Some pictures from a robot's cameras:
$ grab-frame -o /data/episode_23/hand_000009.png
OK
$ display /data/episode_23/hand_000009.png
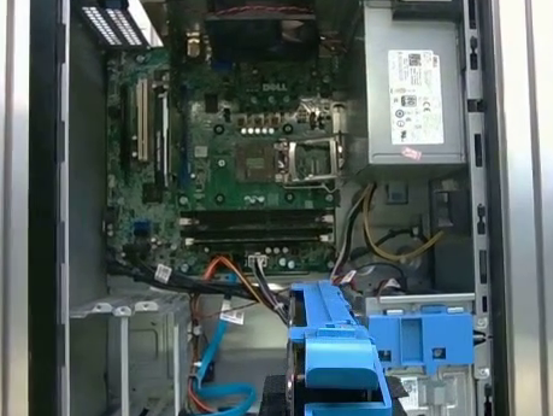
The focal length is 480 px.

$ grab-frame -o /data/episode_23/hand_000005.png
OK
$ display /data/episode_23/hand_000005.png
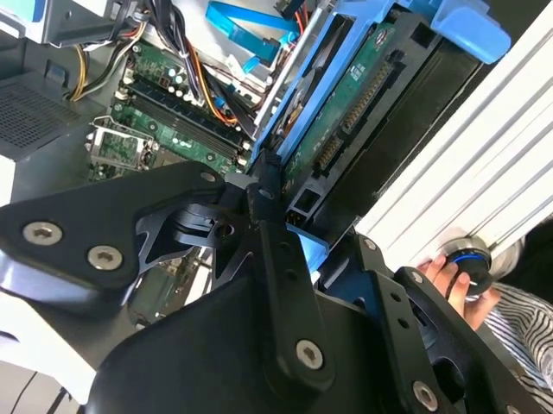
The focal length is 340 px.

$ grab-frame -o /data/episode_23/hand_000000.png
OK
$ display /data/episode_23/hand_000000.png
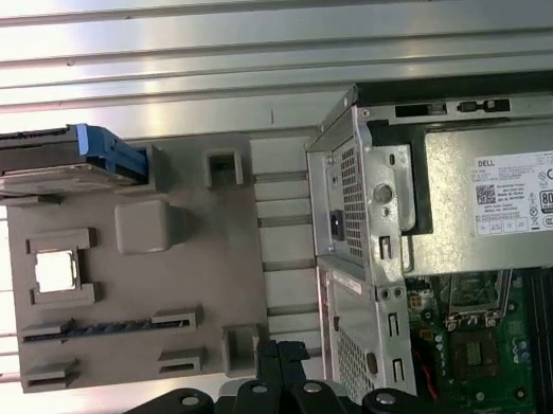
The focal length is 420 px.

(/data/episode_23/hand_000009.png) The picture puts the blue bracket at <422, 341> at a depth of 14.1 in.
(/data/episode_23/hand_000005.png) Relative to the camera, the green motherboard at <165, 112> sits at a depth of 14.6 in.
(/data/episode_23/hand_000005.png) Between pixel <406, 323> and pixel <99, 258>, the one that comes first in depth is pixel <99, 258>.
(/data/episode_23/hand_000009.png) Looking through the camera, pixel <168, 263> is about 20.1 in away.
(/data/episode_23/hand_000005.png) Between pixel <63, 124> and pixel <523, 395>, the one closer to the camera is pixel <523, 395>.
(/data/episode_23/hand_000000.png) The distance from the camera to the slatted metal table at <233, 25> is 14.9 in.
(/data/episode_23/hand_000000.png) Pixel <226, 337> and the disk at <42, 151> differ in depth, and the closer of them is the disk at <42, 151>.
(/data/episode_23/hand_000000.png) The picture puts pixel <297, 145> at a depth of 15.0 in.
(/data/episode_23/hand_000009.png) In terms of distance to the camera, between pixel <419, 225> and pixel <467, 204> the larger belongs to pixel <419, 225>.
